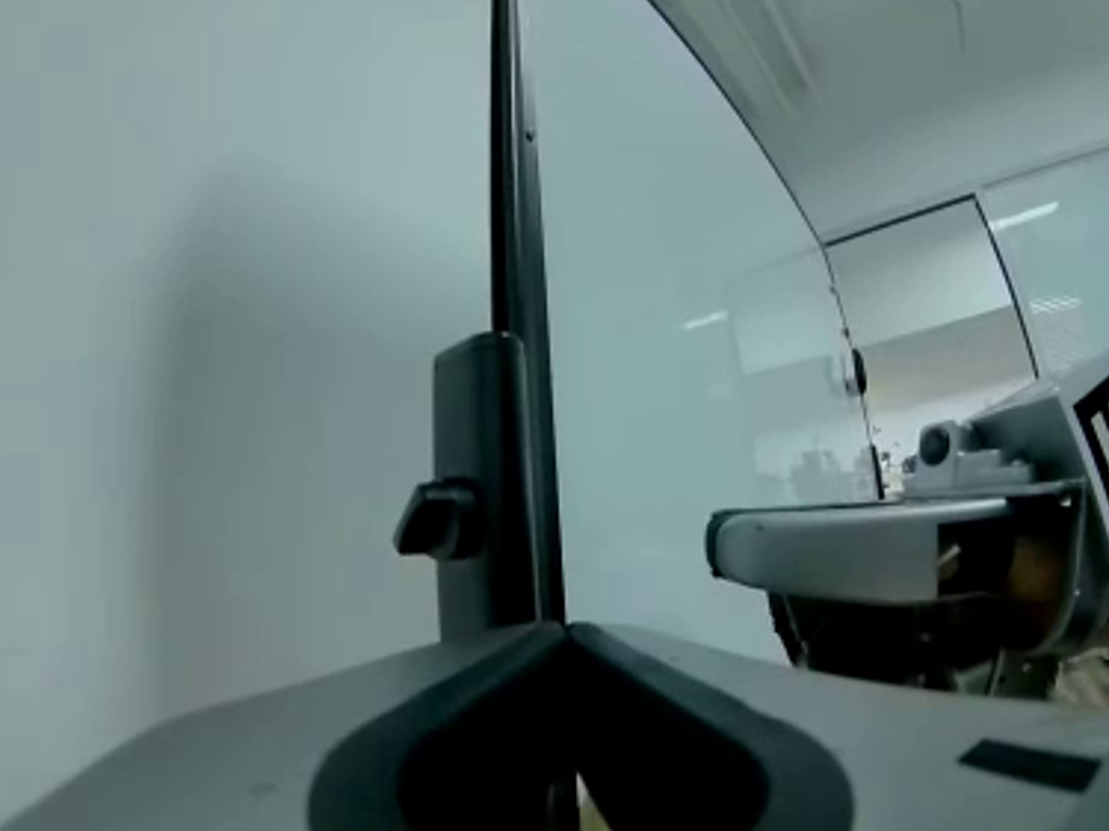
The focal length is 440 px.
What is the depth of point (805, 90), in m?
1.959
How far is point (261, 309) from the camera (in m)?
0.380
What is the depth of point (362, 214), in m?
0.479
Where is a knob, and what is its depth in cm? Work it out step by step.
Position in the image: (448, 521)
Edges: (400, 519), (483, 519)
Size in the image = 483 - 400 = 83 px
True size ≈ 2.4 cm
Depth = focal length · true size / size in the image = 440 · 2.4 / 83 = 12.7 cm
